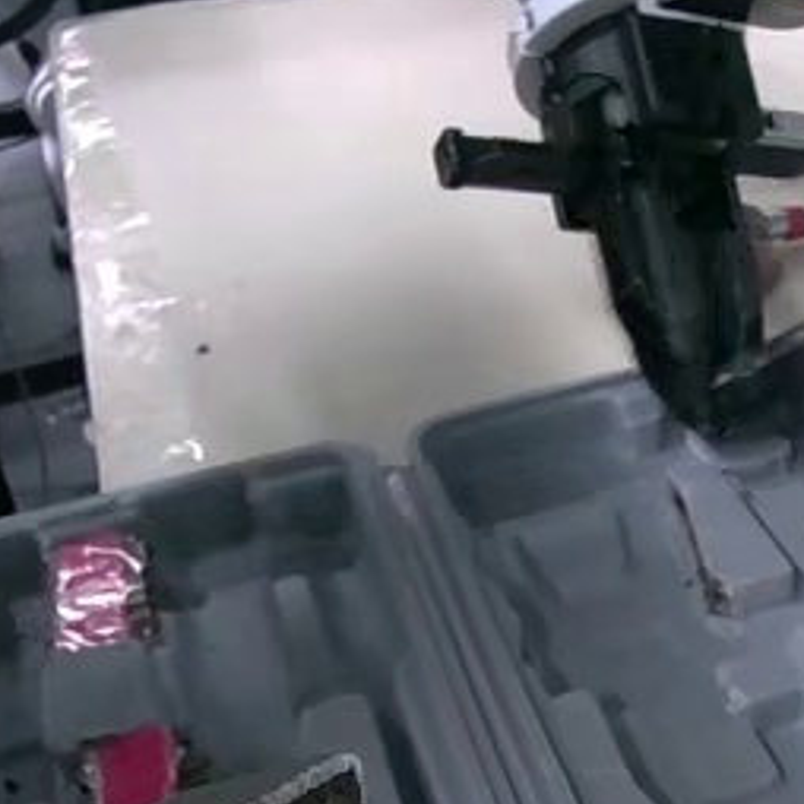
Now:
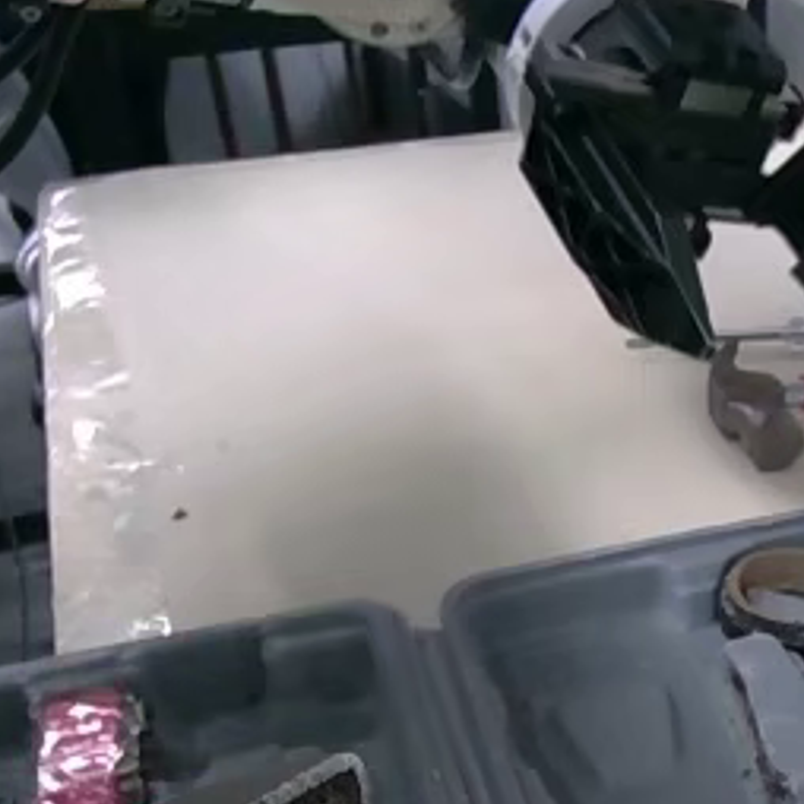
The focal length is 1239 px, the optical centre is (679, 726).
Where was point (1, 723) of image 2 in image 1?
[18, 566]
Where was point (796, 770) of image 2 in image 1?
[731, 578]
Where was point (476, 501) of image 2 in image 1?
[437, 347]
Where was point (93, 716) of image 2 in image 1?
[99, 556]
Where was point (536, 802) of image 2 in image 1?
[501, 613]
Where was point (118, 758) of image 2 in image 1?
[126, 592]
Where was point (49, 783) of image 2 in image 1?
[67, 614]
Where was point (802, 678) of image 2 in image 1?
[738, 498]
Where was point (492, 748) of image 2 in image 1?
[460, 568]
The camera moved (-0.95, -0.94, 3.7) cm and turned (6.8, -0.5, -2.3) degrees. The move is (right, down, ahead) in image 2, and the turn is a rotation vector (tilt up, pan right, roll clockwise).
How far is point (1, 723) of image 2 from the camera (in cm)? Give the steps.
In image 1: (18, 566)
Lens distortion: too large to triangulate
Estimated depth ≈ 28.3 cm
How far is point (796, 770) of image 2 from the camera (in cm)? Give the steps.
In image 1: (731, 578)
Lens distortion: small
Corrected for the turn = (731, 578) rotated by (-6.8, 0.5, 2.3) degrees = (744, 728)
Shift in x = 744 − 796 = -52 px
Pixels from centre = 744 − 679 = 65 px
Depth = (focal length × move right − pixels from centre × move ahead) ÷ shift = (1239 × (-0.95) − 65 × 3.7) ÷ (-52) = (-1177.05 − 240.5) ÷ (-52) = -1417.55 ÷ (-52) = 27.3 cm
